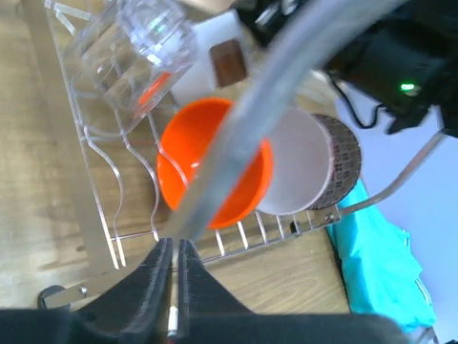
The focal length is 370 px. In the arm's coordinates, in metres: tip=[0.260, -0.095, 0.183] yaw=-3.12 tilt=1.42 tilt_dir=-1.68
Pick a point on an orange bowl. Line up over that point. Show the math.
Orange bowl: pixel (190, 133)
Going straight down, the gripper lands at: (20, 313)
Error right in the image ~ 0.071 m
Error up in the image ~ 0.136 m
Image right, in the arm's axes = (cos(yaw), sin(yaw)) = (cos(-3.12), sin(-3.12)) = (-1.000, -0.022)
Image up, in the arm's axes = (-sin(yaw), cos(yaw)) = (0.022, -1.000)
Move = error right * image right + error up * image up = 0.071 * (-1.000, -0.022) + 0.136 * (0.022, -1.000) = (-0.068, -0.138) m
Target = tip + move = (0.260, -0.095) + (-0.068, -0.138) = (0.192, -0.233) m
Distance to move = sqrt((-0.068)**2 + (-0.138)**2) = 0.154 m
Lined up already (within 0.02 m)? 0.154 >= 0.02, so no
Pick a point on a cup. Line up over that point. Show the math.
Cup: pixel (136, 48)
Going straight down, the gripper lands at: (20, 313)
Error right in the image ~ -0.004 m
Error up in the image ~ 0.149 m
Image right, in the arm's axes = (cos(yaw), sin(yaw)) = (cos(-3.12), sin(-3.12)) = (-1.000, -0.022)
Image up, in the arm's axes = (-sin(yaw), cos(yaw)) = (0.022, -1.000)
Move = error right * image right + error up * image up = -0.004 * (-1.000, -0.022) + 0.149 * (0.022, -1.000) = (0.007, -0.149) m
Target = tip + move = (0.260, -0.095) + (0.007, -0.149) = (0.267, -0.244) m
Distance to move = sqrt(0.007**2 + (-0.149)**2) = 0.149 m
Lined up already (within 0.02 m)? 0.149 >= 0.02, so no
